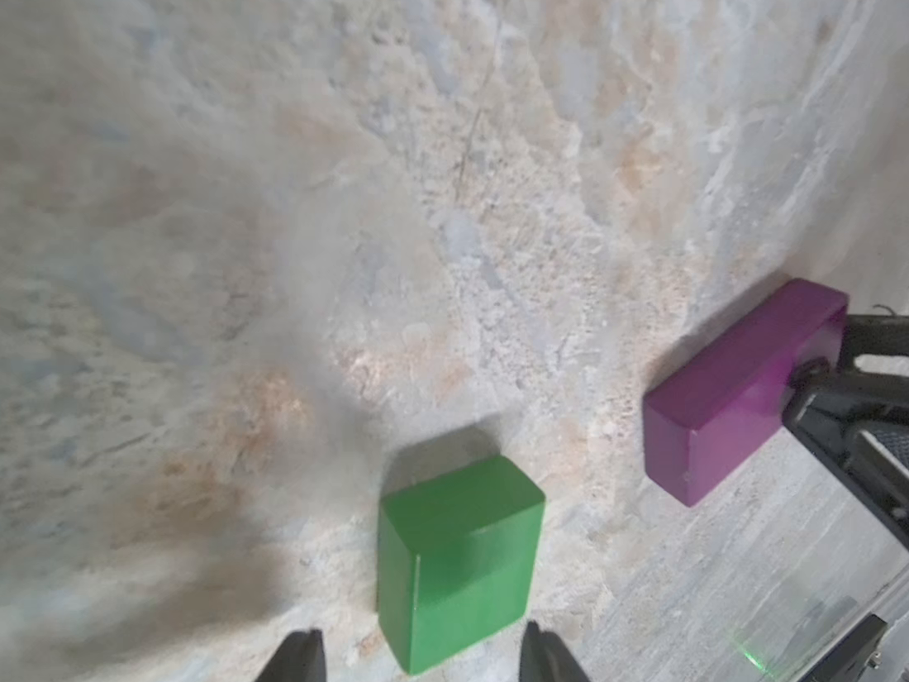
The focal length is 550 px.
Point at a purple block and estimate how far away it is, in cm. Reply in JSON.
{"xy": [714, 410], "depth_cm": 12.6}
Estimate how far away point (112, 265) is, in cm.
6.3
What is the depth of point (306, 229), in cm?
7.3
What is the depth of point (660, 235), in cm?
11.1
